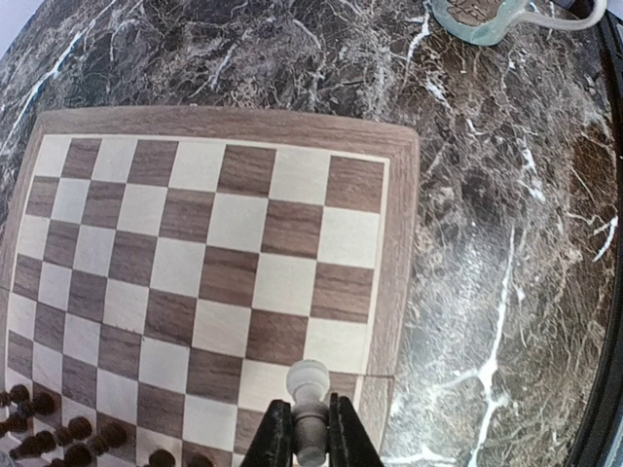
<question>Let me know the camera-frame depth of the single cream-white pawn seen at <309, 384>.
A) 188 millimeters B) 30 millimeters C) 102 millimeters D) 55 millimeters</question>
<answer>C</answer>
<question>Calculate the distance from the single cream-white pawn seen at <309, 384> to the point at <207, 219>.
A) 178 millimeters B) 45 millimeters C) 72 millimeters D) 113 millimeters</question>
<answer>D</answer>
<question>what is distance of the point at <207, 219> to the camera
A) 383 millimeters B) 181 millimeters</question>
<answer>B</answer>
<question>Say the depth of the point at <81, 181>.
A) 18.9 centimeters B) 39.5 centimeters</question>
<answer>A</answer>
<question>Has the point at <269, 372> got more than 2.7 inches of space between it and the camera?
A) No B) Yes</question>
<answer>B</answer>
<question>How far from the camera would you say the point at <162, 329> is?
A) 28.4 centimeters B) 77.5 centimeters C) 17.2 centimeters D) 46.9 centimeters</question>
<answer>C</answer>
